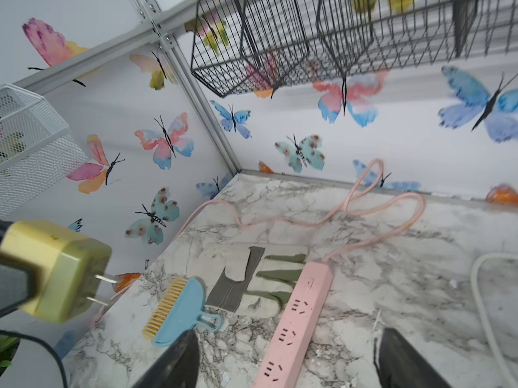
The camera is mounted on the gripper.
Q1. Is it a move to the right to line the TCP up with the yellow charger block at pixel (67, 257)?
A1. No.

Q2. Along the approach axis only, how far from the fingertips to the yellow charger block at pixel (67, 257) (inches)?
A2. 1.7 inches.

